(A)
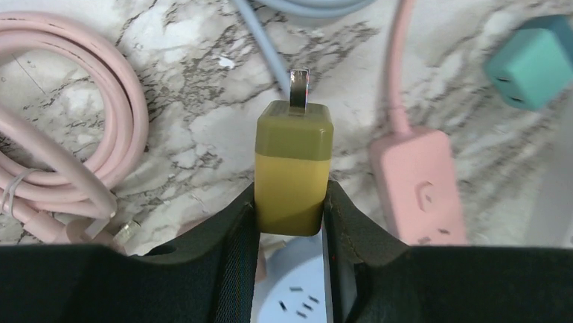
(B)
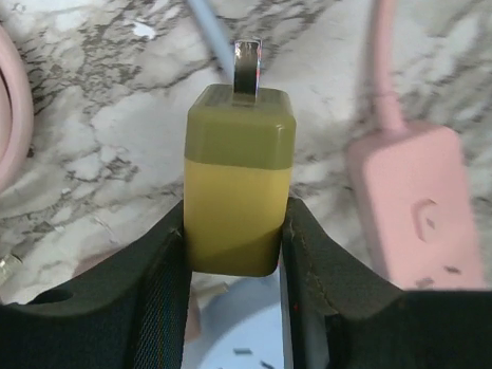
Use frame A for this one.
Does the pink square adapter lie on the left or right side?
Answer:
right
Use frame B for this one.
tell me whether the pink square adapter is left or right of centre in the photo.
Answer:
right
